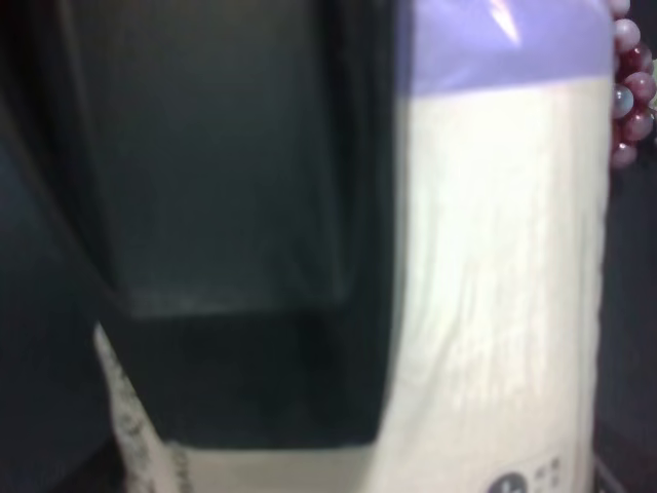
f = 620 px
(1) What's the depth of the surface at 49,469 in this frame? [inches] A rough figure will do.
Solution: 12
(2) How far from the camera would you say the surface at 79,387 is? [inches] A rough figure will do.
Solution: 13
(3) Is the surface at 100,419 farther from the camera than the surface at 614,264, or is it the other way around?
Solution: surface at 614,264
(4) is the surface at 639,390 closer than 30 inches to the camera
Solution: yep
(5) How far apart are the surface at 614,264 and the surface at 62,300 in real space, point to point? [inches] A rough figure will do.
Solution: 13
